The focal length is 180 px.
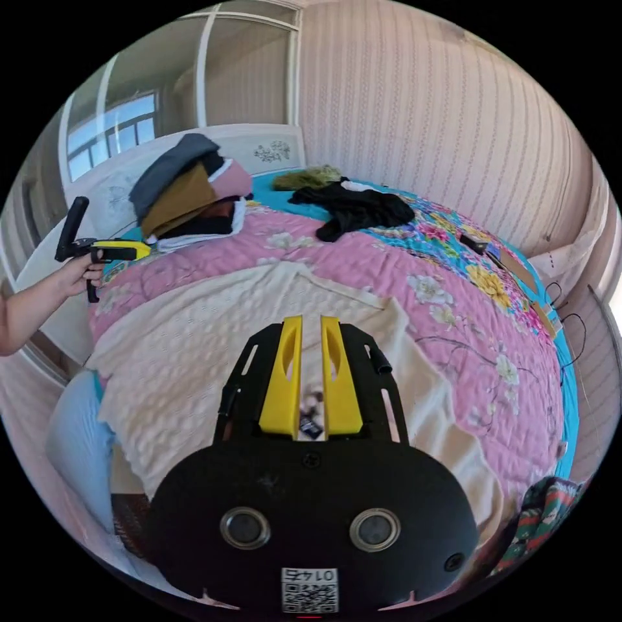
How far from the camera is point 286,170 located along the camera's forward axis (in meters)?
1.269

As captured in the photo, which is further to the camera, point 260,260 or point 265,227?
point 265,227

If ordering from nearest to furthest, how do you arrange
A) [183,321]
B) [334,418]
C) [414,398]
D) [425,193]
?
[334,418]
[414,398]
[183,321]
[425,193]

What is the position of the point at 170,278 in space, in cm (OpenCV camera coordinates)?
(-38.0, -10.8, 39.7)

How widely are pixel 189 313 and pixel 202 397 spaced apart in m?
0.182

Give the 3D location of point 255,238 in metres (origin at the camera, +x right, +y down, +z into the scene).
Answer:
(-0.174, -0.244, 0.513)

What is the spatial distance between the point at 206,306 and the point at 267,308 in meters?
0.131

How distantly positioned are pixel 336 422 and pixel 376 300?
33.9 centimetres

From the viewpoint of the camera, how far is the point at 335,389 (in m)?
0.072

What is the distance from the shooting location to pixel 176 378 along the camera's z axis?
0.798 feet

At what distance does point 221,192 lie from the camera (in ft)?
1.334

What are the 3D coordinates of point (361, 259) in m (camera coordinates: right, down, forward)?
(0.128, -0.155, 0.456)

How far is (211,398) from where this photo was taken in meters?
0.231

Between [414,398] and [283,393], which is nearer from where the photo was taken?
[283,393]

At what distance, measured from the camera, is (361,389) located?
0.233ft

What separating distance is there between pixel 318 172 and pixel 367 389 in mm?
1260

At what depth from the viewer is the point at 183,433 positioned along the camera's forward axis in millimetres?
193

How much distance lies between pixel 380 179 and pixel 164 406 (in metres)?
1.783

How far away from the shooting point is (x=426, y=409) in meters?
0.219

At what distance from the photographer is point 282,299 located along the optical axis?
0.366 metres

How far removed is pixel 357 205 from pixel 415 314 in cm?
54.5

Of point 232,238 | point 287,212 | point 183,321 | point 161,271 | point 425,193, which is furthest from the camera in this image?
point 425,193
